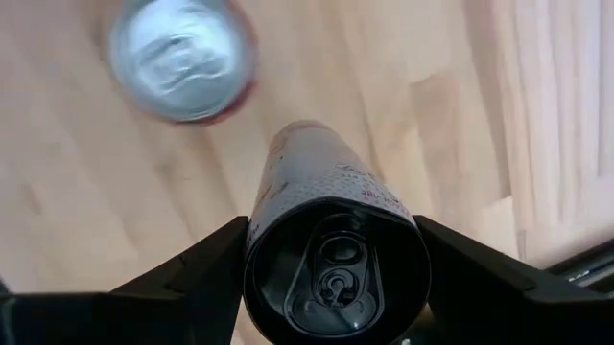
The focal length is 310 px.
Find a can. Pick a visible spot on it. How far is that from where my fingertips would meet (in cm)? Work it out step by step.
Where the fingertips would meet: pixel (334, 226), depth ≈ 10.9 cm
Can: pixel (179, 42), depth ≈ 23.3 cm
Ahead = object depth - fingertip depth = 23.3 - 10.9 = 12.4 cm
Right of the fingertips ≈ -10.4 cm
Down from the fingertips ≈ -11.8 cm
Distance = √(ahead² + right² + down²) = √(12.4² + (-10.4)² + (-11.8)²) = 20.0 cm
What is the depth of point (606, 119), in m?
0.336
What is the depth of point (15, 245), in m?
0.246
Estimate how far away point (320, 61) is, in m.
0.259
